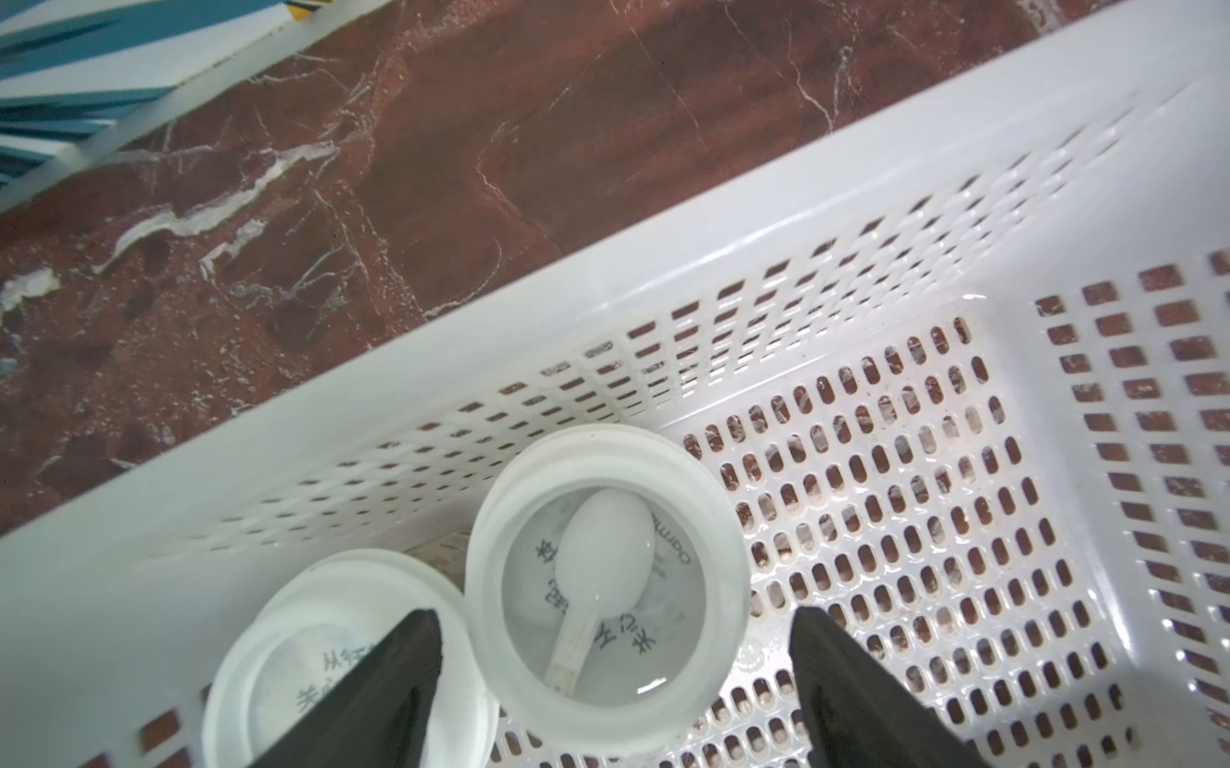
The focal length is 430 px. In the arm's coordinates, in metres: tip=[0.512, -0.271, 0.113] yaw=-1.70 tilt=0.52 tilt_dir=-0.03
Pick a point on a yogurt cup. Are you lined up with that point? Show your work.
Yogurt cup: pixel (523, 600)
Spot straight below the gripper: (616, 607)
Error right in the picture ≈ -0.022 m
Error up in the picture ≈ 0.001 m
Picture right, in the arm's axes = (cos(yaw), sin(yaw)) = (cos(-1.70), sin(-1.70)) = (-0.129, -0.992)
Picture up, in the arm's axes = (-sin(yaw), cos(yaw)) = (0.992, -0.129)
Move = error right × picture right + error up × picture up = -0.022 × (-0.129, -0.992) + 0.001 × (0.992, -0.129) = (0.004, 0.022) m
Goal = tip + move = (0.512, -0.271) + (0.004, 0.022) = (0.516, -0.249) m
Length of the move = √(0.004² + 0.022²) = 0.022 m
Lined up (within 0.02 m)? 0.022 ≥ 0.02, so no
